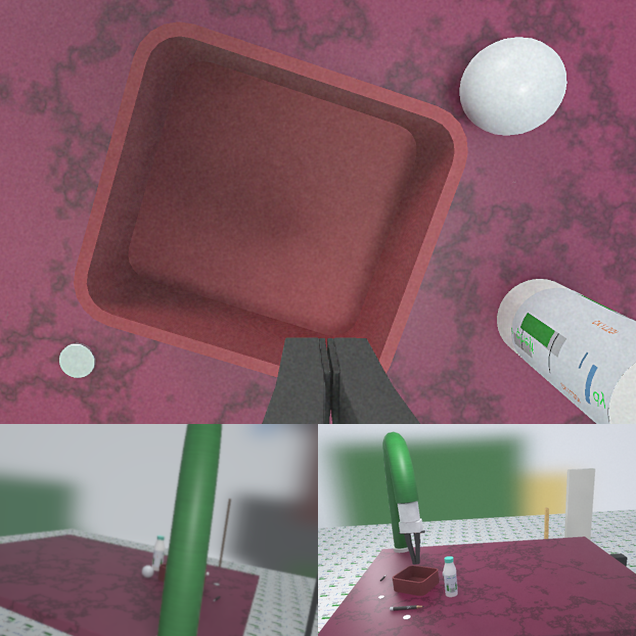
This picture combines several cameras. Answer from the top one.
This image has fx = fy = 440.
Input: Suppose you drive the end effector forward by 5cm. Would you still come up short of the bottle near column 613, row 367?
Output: no
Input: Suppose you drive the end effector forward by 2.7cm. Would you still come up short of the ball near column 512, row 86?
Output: yes
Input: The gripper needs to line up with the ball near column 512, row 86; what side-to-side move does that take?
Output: right by 8.1cm
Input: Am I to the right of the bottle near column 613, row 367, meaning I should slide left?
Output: no
